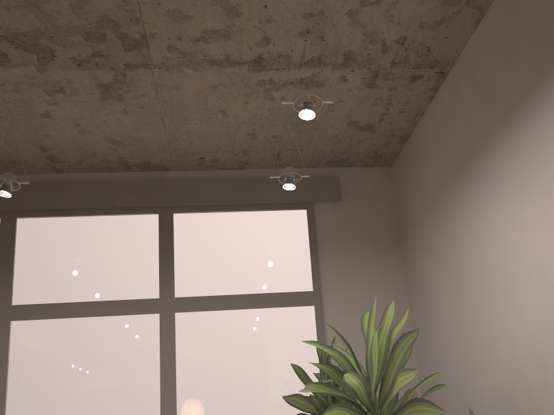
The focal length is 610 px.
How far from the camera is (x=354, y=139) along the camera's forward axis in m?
3.99

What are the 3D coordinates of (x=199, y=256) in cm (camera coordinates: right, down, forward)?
(-52, 33, 408)

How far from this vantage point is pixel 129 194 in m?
4.15

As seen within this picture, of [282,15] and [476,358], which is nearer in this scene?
[282,15]

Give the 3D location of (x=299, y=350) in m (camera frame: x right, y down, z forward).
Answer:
(0.14, 0.94, 3.91)

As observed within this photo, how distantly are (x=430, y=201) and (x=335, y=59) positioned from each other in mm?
1074

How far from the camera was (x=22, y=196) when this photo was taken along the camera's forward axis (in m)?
4.09

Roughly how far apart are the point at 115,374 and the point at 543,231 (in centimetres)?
268

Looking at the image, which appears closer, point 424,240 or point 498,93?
point 498,93

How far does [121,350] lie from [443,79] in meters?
2.54

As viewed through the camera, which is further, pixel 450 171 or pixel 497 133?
pixel 450 171

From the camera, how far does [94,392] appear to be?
3.72 meters

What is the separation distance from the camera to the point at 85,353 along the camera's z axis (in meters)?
3.80

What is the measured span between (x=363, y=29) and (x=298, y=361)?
82.7 inches

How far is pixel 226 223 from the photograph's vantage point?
4175 mm

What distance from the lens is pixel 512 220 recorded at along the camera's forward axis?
2.60 m

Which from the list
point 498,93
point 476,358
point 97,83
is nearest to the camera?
point 498,93

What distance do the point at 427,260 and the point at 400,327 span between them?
4.58 feet

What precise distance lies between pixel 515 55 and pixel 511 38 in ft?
0.30

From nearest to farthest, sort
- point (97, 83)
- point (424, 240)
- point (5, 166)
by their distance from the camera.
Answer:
point (97, 83) → point (424, 240) → point (5, 166)

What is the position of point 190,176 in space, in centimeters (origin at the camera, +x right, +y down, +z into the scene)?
(-60, -21, 428)

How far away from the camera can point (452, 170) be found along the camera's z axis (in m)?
3.28

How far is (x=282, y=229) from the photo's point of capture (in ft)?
13.8
